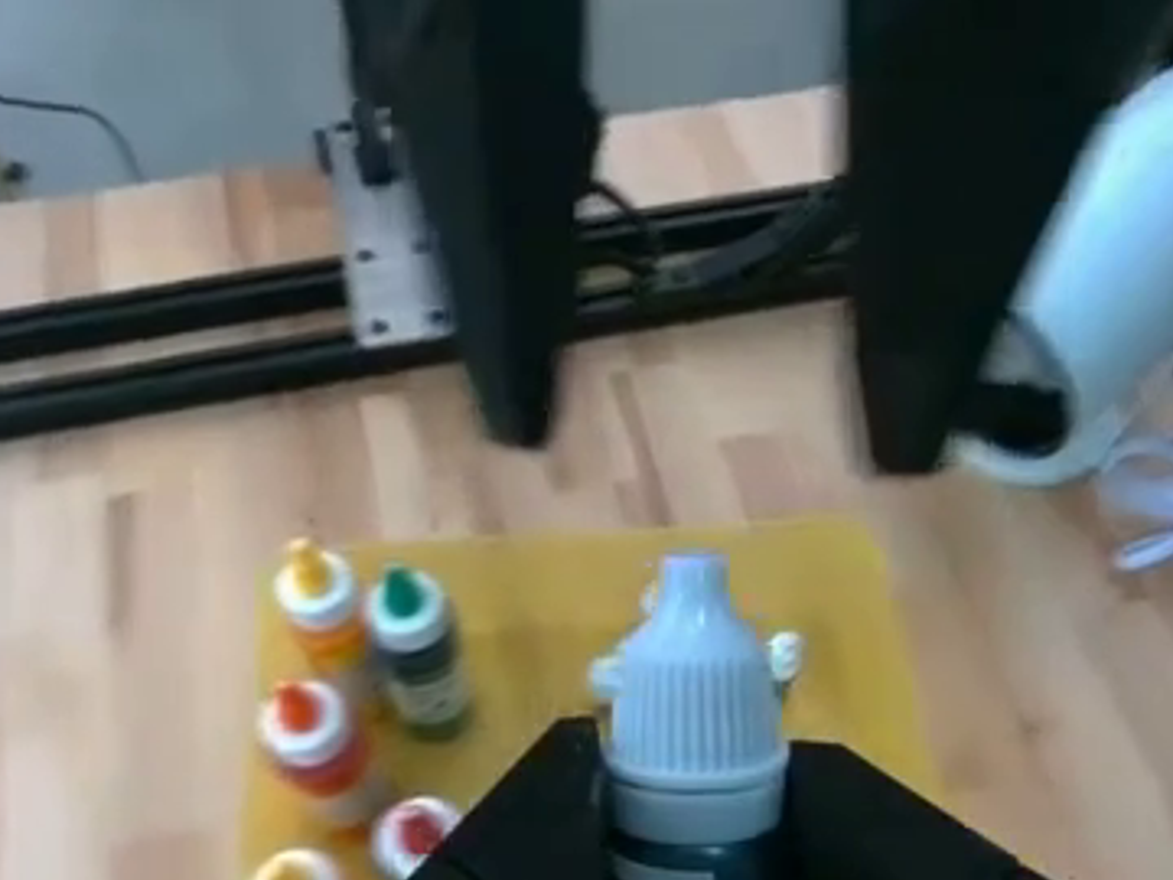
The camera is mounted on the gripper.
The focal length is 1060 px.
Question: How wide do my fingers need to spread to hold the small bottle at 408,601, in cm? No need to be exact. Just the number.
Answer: 3

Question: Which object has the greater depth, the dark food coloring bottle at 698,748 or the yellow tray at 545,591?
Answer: yellow tray

